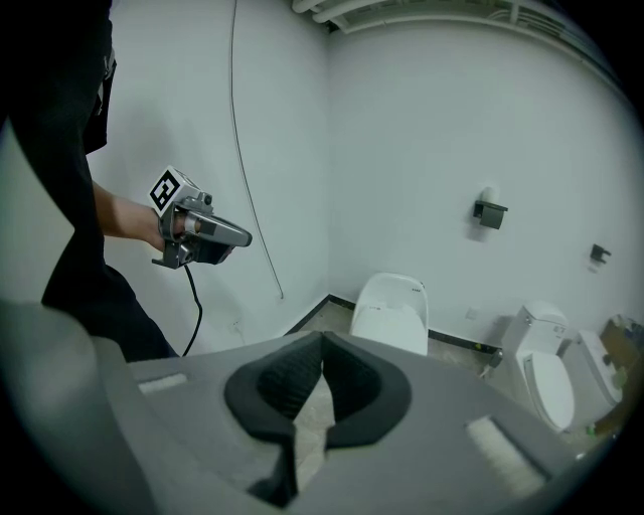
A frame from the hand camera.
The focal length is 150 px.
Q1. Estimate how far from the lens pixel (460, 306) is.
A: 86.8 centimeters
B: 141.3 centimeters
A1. A

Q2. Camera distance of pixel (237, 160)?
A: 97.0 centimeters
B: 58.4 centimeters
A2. B

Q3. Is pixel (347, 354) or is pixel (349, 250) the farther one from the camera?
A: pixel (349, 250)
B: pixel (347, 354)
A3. A

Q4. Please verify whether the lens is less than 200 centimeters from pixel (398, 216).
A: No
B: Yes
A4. B

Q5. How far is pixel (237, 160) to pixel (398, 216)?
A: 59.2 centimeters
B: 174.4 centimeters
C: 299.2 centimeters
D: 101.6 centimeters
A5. D

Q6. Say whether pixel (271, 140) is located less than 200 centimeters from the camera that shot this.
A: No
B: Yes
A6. B

